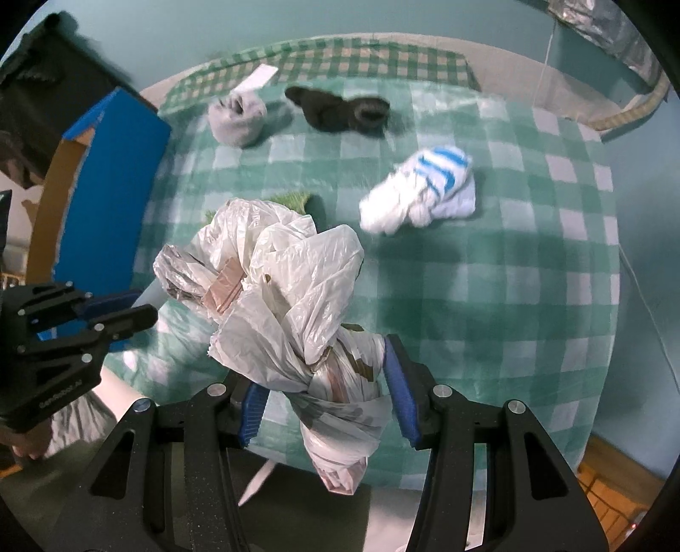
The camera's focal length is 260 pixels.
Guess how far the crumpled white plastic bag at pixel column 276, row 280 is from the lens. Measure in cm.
around 10.0 centimetres

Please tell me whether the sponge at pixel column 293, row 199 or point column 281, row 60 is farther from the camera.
point column 281, row 60

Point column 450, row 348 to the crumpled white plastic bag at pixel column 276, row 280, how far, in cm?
around 15.2 centimetres

